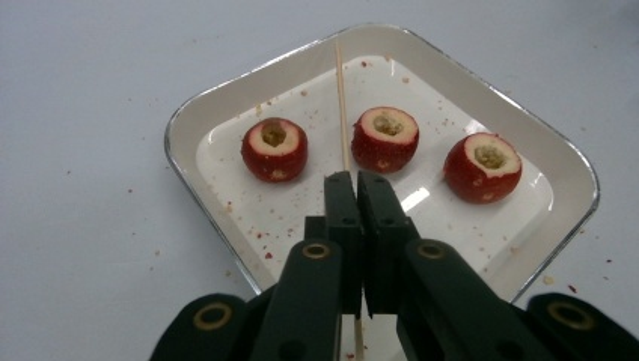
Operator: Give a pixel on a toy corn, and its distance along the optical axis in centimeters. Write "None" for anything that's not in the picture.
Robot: None
Operator: Point to the white tray, then give the depth in centimeters. Write "None" for anything that's not in the picture.
Robot: column 196, row 110, 15.5 cm
Operator: Depth estimate for the surface at column 118, row 224, please. (in centimeters)
Robot: 13.8 cm
Operator: Looking at this photo, what's the depth of the surface at column 55, row 212, in centimeters?
Robot: 13.9 cm
